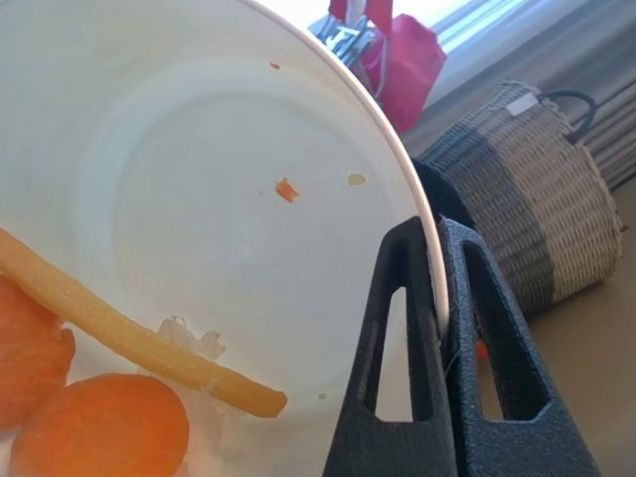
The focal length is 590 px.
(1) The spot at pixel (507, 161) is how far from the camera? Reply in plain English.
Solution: From the viewpoint of this photo, the spot at pixel (507, 161) is 88.5 cm away.
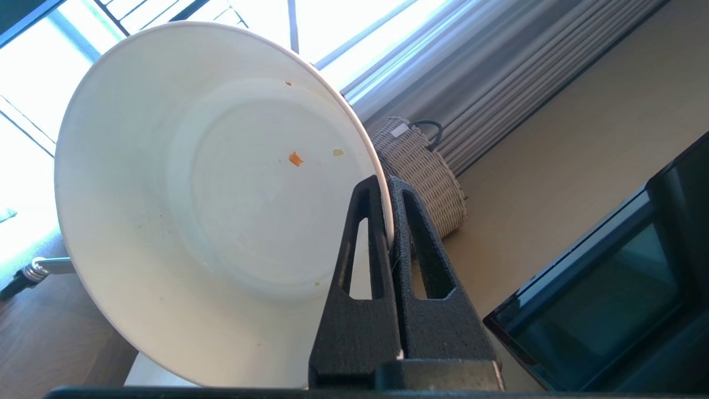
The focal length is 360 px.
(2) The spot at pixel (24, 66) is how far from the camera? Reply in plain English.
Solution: From the viewpoint of this photo, the spot at pixel (24, 66) is 143.3 cm away.
